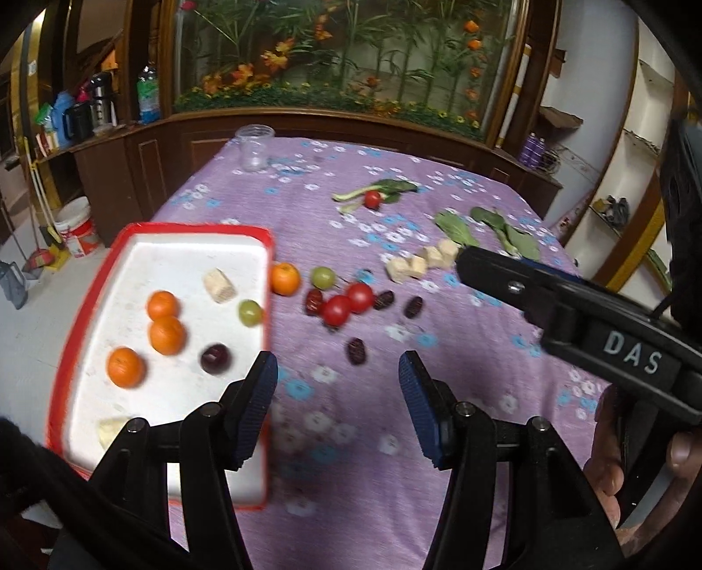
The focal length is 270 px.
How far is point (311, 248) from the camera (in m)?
0.352
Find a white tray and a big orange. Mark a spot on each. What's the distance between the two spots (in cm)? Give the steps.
White tray: at (149, 258), depth ≈ 28.2 cm
Big orange: at (286, 279), depth ≈ 27.8 cm
Difference across the image ≈ 18.7 cm
Depth difference = 28.2 − 27.8 = 0.4 cm
Straight-line distance = √(difference across the image² + depth difference²) = √(18.7² + 0.4²) = 18.7 cm
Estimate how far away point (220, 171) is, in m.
0.477
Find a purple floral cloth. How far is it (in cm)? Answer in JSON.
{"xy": [356, 495], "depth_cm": 16.1}
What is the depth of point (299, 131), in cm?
116.3
